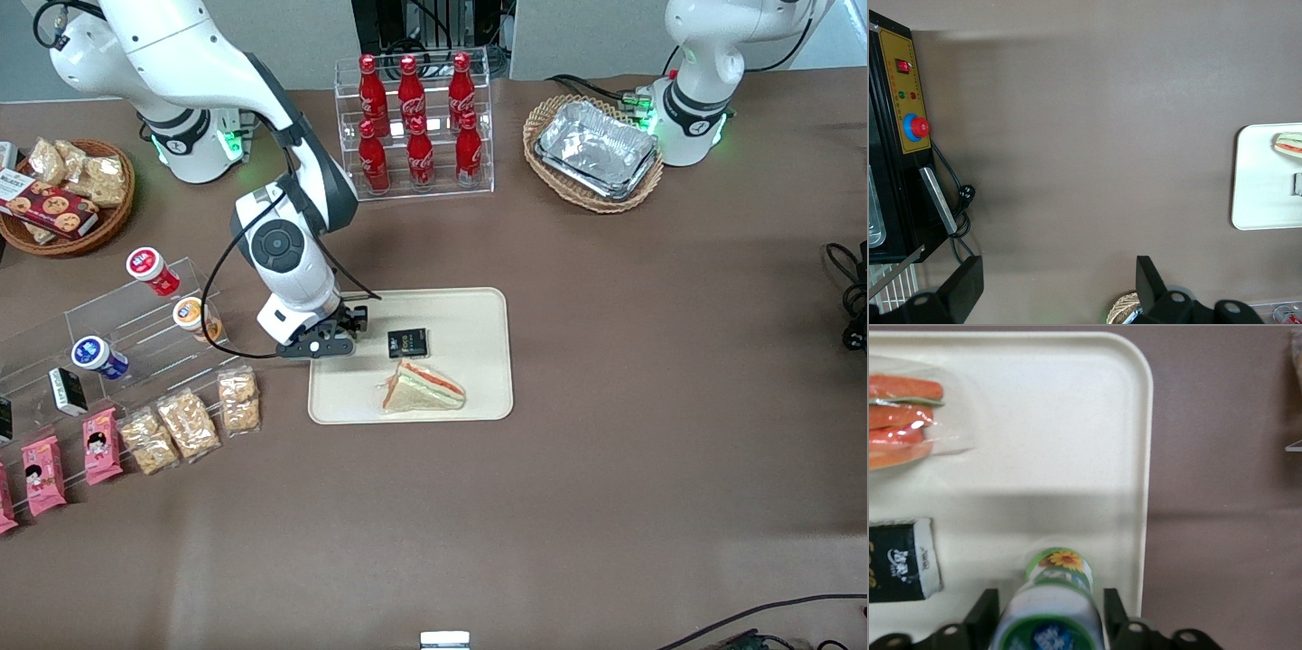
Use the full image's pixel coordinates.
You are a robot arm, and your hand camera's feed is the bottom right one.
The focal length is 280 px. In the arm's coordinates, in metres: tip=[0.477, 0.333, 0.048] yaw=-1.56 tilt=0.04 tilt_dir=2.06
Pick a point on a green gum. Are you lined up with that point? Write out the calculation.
Green gum: at (1053, 618)
Going straight down, the gripper lands at: (1053, 598)
Gap right in the picture ≈ 0.003 m
Gap up in the picture ≈ 0.006 m (measured in the arm's xy plane; from this camera angle, the point appears below the landing spot)
Picture right, in the arm's axes = (cos(yaw), sin(yaw)) = (cos(-1.56), sin(-1.56)) = (0.011, -1.000)
Picture up, in the arm's axes = (-sin(yaw), cos(yaw)) = (1.000, 0.011)
Move = gap right * picture right + gap up * picture up = 0.003 * (0.011, -1.000) + 0.006 * (1.000, 0.011) = (0.006, -0.003) m
New position = tip + move = (0.477, 0.333) + (0.006, -0.003) = (0.483, 0.330) m
Distance to move = sqrt(0.006^2 + (-0.003)^2) = 0.007 m
Lined up (within 0.02 m)? 0.007 < 0.02, so yes
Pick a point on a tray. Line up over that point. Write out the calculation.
Tray: at (1053, 436)
Going straight down, the gripper lands at: (1053, 598)
Gap right in the picture ≈ -0.003 m
Gap up in the picture ≈ 0.092 m
Picture right, in the arm's axes = (cos(yaw), sin(yaw)) = (cos(-1.56), sin(-1.56)) = (0.011, -1.000)
Picture up, in the arm's axes = (-sin(yaw), cos(yaw)) = (1.000, 0.011)
Move = gap right * picture right + gap up * picture up = -0.003 * (0.011, -1.000) + 0.092 * (1.000, 0.011) = (0.092, 0.004) m
New position = tip + move = (0.477, 0.333) + (0.092, 0.004) = (0.569, 0.337) m
Distance to move = sqrt(0.092^2 + 0.004^2) = 0.092 m
Lined up to begin with (within 0.02 m)? 0.092 >= 0.02, so no
